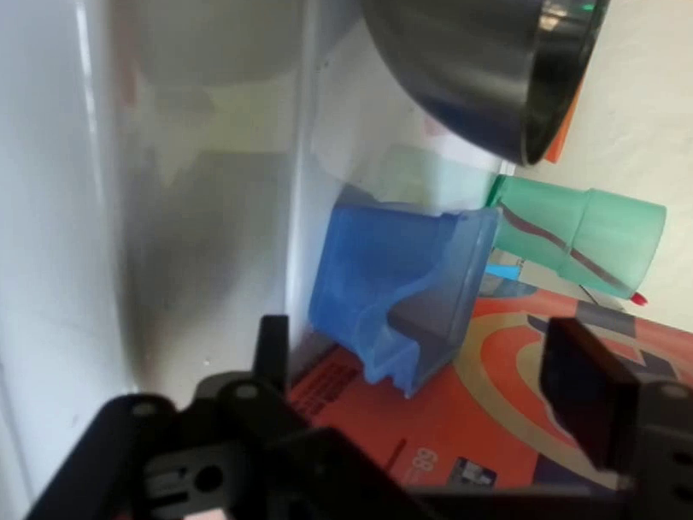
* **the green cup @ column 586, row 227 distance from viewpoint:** 56.9cm
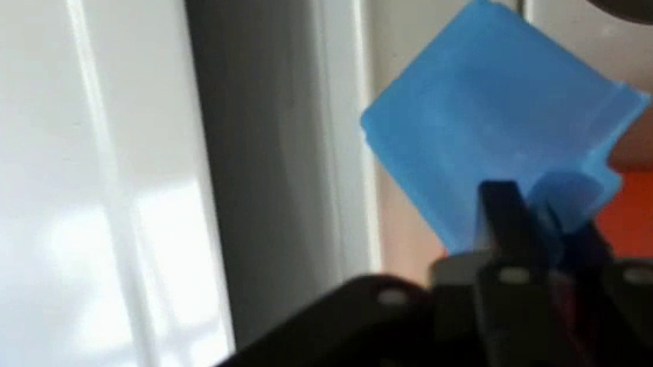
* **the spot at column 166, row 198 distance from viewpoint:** 35.1cm
